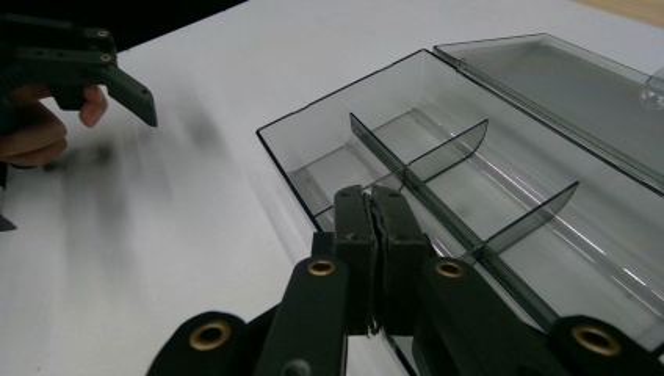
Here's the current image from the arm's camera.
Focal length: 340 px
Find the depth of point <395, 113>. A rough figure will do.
About 0.24 m.
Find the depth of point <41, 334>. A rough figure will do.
About 0.20 m.
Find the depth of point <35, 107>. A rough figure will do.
About 0.24 m.
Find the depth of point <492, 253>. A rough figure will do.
About 0.15 m.
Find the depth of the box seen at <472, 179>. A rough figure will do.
About 0.20 m.
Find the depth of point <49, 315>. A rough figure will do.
About 0.20 m.
